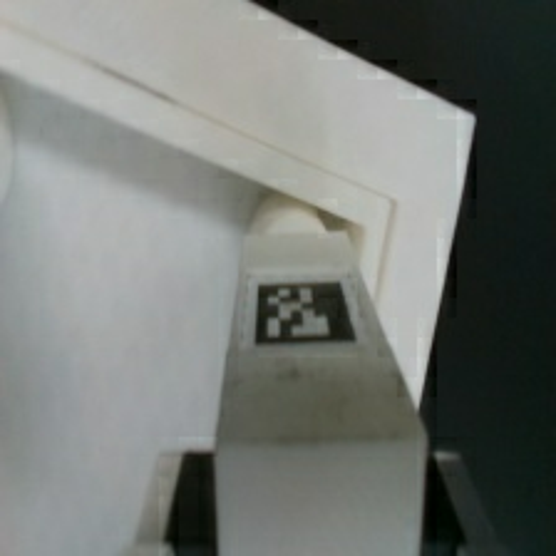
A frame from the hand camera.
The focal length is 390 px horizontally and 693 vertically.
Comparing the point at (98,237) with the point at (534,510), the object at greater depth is the point at (534,510).
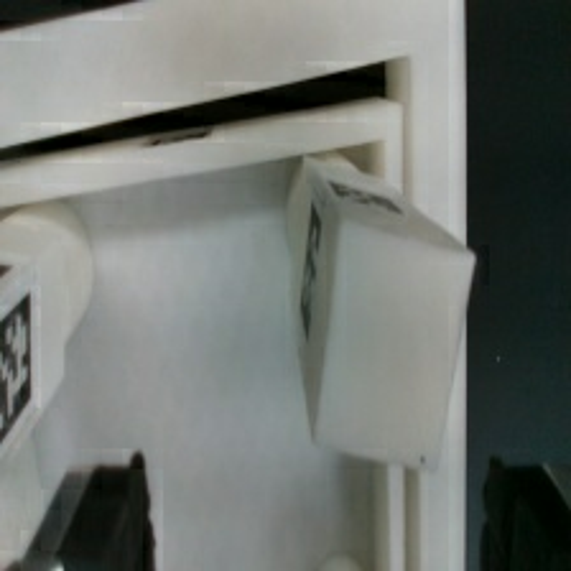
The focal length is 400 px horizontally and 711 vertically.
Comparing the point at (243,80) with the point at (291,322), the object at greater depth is the point at (291,322).
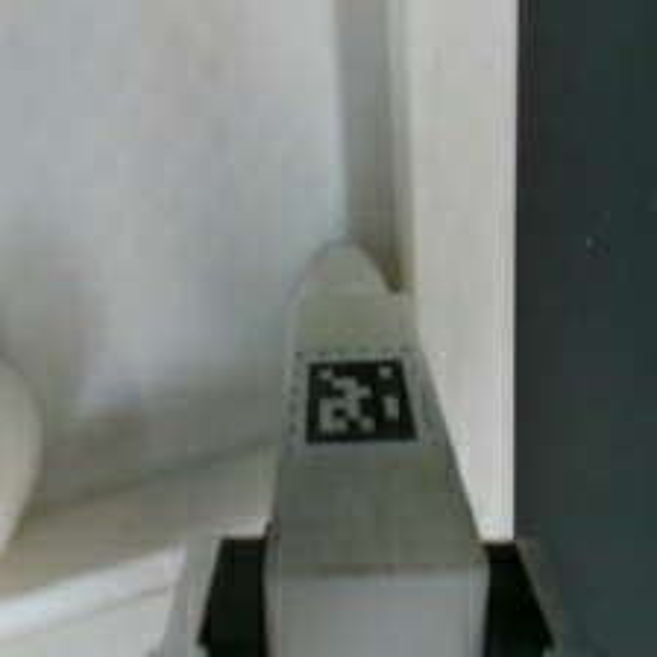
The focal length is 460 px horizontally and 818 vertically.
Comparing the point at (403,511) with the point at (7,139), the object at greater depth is the point at (7,139).
